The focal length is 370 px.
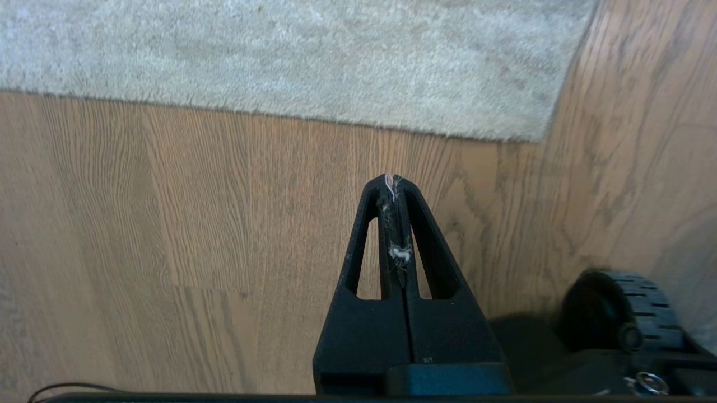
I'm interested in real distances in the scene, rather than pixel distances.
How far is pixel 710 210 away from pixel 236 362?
2.483ft

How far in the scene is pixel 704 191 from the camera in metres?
0.467

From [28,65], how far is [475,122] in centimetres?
52.5

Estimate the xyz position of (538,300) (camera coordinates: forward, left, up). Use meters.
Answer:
(0.559, -0.277, -0.142)

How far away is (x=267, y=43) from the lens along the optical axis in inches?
15.64

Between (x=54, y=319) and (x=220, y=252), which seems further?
(x=54, y=319)

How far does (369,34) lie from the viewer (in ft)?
1.279

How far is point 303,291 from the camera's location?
566 mm

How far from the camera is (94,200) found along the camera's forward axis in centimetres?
51.4

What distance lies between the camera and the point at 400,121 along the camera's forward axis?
0.421 m

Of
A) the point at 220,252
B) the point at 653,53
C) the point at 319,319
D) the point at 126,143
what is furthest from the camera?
the point at 319,319

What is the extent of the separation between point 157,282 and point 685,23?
763 millimetres

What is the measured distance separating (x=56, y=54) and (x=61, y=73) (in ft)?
0.068

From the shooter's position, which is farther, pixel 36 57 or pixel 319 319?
pixel 319 319

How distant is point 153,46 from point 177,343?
48.6cm

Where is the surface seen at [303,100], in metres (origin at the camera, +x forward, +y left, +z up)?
(0.423, 0.064, 0.126)

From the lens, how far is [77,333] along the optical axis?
0.640 meters

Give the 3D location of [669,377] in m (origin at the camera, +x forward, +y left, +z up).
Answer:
(0.347, -0.299, -0.162)

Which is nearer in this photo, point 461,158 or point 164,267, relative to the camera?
point 461,158

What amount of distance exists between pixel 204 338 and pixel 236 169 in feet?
1.080

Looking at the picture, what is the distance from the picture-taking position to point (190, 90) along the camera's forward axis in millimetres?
423

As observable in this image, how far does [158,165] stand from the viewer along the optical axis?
1.576 ft

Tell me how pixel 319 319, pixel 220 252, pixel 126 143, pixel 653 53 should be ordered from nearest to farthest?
pixel 653 53 < pixel 126 143 < pixel 220 252 < pixel 319 319
